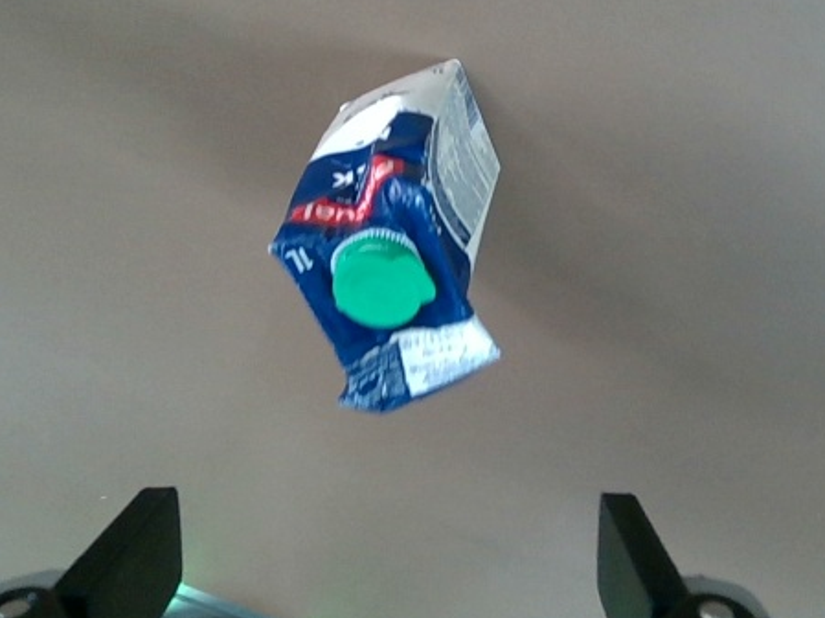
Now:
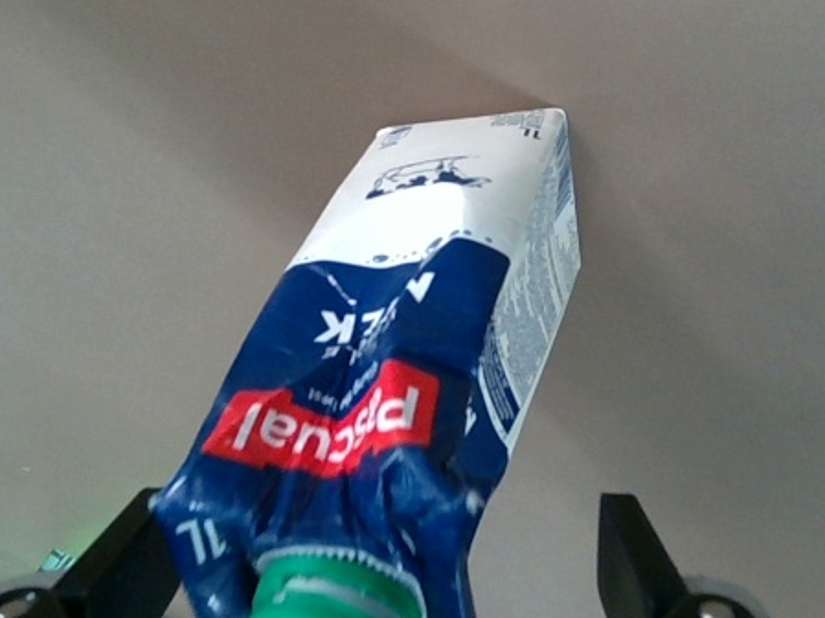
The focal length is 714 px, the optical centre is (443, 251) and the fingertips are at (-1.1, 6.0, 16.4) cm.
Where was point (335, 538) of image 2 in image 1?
[367, 228]
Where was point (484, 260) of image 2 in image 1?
[418, 119]
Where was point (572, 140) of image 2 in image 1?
[471, 81]
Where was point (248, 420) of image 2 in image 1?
[308, 209]
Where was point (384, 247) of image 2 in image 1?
[360, 137]
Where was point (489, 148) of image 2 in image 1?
[411, 82]
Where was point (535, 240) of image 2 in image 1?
[457, 135]
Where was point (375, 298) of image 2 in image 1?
[361, 160]
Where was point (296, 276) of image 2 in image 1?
[314, 165]
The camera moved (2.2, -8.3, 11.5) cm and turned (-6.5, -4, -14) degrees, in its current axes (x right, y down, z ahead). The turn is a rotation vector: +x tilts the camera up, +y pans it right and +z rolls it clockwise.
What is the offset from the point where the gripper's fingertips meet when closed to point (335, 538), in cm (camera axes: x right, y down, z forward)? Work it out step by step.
In image 1: (367, 228)
Lens distortion: small
Corrected for the turn = (367, 228) rotated by (6.5, 4, 14) degrees = (434, 136)
Shift in y = 136 − 538 = -402 px
Pixels from centre = 136 − 251 = -115 px
Depth = (focal length × move down − pixels from centre × move ahead) ÷ shift = (714 × (-8.3) − (-115) × 11.5) ÷ (-402) = (-5926.2 − (-1322.5)) ÷ (-402) = -4603.7 ÷ (-402) = 11.5 cm
Right of the camera = (x − centre x) × depth ÷ focal length = (335 − 443) × 11.5 ÷ 714 = -1.7 cm
Down from the camera = (y − centre y) × depth ÷ focal length = (538 − 251) × 11.5 ÷ 714 = 4.6 cm
From the fingertips = (right, down, depth) − fingertips = (-1.7, 4.6, 11.5) − (-1.1, 6.0, 16.4) = (-0.6, -1.4, -4.9) cm
Would closing now pinch that exact spot? no
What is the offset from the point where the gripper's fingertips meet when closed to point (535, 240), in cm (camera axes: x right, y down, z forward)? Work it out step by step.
In image 1: (457, 135)
Lens distortion: small
Corrected for the turn = (457, 135) rotated by (6.5, 4, 14) degrees = (546, 63)
Shift in y = 63 − 240 = -177 px
Pixels from centre = 63 − 251 = -188 px
Depth = (focal length × move down − pixels from centre × move ahead) ÷ shift = (714 × (-8.3) − (-188) × 11.5) ÷ (-177) = (-5926.2 − (-2162)) ÷ (-177) = -3764.2 ÷ (-177) = 21.3 cm
Right of the camera = (x − centre x) × depth ÷ focal length = (535 − 443) × 21.3 ÷ 714 = 2.7 cm
Down from the camera = (y − centre y) × depth ÷ focal length = (240 − 251) × 21.3 ÷ 714 = -0.3 cm
From the fingertips = (right, down, depth) − fingertips = (2.7, -0.3, 21.3) − (-1.1, 6.0, 16.4) = (3.8, -6.3, 4.9) cm
Would closing now pinch that exact spot? no
